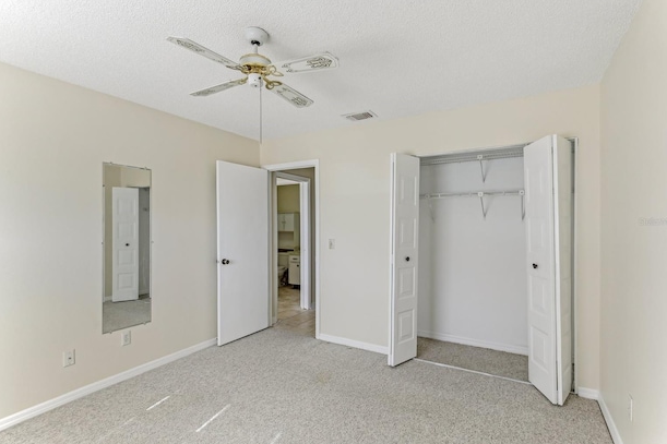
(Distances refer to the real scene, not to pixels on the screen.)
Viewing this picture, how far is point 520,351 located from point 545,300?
50.4 inches

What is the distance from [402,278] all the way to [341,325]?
1083 millimetres

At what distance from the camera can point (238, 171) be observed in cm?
415

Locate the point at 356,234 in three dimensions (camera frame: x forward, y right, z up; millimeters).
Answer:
(3987, 255, -135)

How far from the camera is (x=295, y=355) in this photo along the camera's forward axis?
3690mm

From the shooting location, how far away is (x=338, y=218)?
410 centimetres

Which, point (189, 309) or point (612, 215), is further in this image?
point (189, 309)

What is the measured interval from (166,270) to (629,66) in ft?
12.9

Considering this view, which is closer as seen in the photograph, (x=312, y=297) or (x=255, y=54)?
(x=255, y=54)

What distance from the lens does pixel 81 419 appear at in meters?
2.49

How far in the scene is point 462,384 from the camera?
303 cm

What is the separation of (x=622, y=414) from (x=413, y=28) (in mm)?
2572

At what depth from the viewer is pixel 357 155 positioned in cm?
398

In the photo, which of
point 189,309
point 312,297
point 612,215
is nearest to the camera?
point 612,215

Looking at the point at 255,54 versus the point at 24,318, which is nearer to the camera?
the point at 255,54

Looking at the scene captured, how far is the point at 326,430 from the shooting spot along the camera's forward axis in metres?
2.37

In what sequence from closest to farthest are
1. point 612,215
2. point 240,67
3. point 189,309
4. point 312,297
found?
1. point 240,67
2. point 612,215
3. point 189,309
4. point 312,297

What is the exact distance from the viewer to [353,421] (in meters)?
2.46

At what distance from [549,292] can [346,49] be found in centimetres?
229

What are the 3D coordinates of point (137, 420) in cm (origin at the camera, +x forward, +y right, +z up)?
(247, -139, -140)

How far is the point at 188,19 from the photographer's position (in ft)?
6.23

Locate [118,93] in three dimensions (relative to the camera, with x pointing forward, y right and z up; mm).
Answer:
(2989, -1835, 1098)

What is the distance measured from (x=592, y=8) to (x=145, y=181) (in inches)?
138
